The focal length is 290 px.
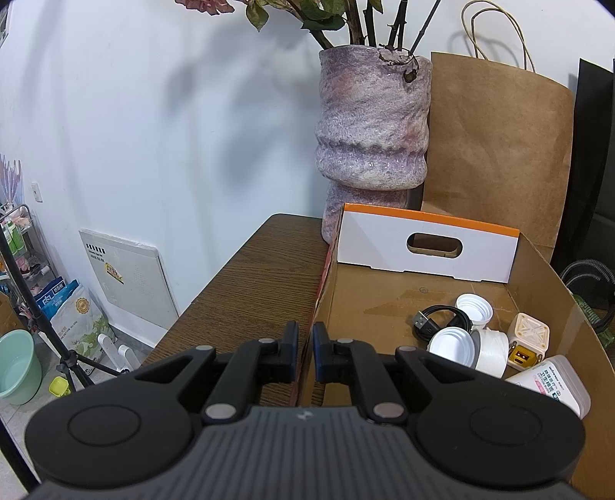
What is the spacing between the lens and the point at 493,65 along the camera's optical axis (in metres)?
0.232

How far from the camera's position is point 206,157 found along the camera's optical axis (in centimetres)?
48.6

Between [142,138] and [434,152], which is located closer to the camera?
[434,152]

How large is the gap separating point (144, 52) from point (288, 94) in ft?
1.115

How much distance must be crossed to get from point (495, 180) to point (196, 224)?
0.548 m

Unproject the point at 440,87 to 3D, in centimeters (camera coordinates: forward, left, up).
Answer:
(27.9, -16.3, 20.6)

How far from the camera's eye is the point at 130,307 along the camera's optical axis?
872 mm

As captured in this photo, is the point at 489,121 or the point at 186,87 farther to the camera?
the point at 186,87

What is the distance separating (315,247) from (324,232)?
0.078 ft

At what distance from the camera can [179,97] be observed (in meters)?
0.435

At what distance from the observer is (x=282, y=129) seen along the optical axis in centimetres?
42.0

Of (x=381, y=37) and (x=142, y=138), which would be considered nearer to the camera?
(x=381, y=37)

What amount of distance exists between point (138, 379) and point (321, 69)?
316 mm

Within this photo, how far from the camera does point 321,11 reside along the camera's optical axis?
0.209 m

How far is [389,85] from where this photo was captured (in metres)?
0.230

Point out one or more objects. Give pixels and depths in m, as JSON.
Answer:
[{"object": "cardboard box", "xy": [384, 304], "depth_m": 0.281}]

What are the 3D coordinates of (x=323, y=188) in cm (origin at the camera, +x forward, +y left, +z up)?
(45.3, -2.7, 11.0)

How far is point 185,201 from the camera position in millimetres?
556
